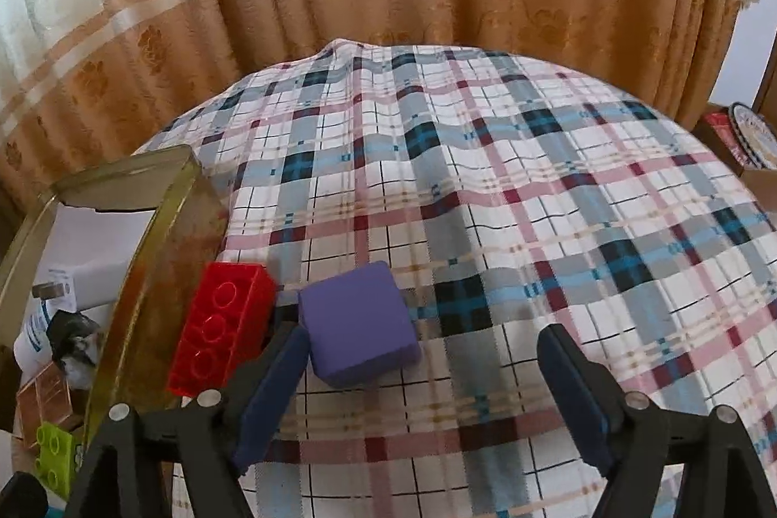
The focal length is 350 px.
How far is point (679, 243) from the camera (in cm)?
14.0
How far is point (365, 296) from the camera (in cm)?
12.6
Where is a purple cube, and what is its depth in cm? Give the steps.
Location: (355, 319)
Edges: (338, 275), (374, 378)
Apparent size = √((374 − 338)² + (378 − 275)²) = 109 px
True size ≈ 4.1 cm
Depth = focal length × true size ÷ apparent size = 350 × 4.1 ÷ 109 = 13.2 cm
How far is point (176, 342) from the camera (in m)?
0.124
